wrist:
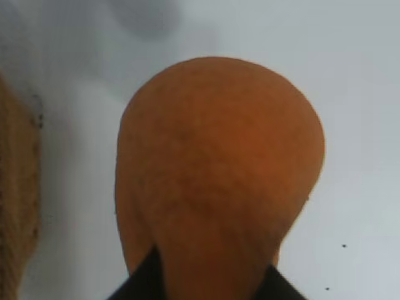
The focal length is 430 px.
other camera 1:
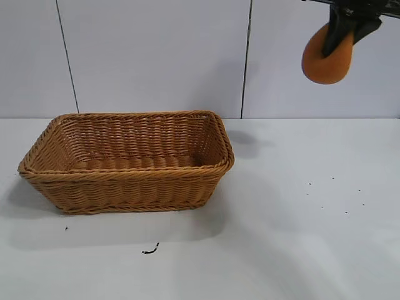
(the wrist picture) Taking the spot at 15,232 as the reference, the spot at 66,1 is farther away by 7.4 cm.
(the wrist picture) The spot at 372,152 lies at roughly 33.1 cm from the camera.
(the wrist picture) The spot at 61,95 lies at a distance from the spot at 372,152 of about 25.9 cm.
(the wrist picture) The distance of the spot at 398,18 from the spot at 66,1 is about 26.9 cm.
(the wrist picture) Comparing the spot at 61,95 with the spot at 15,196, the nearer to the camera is the spot at 15,196.
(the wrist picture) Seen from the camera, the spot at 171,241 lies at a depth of 10.1 cm.
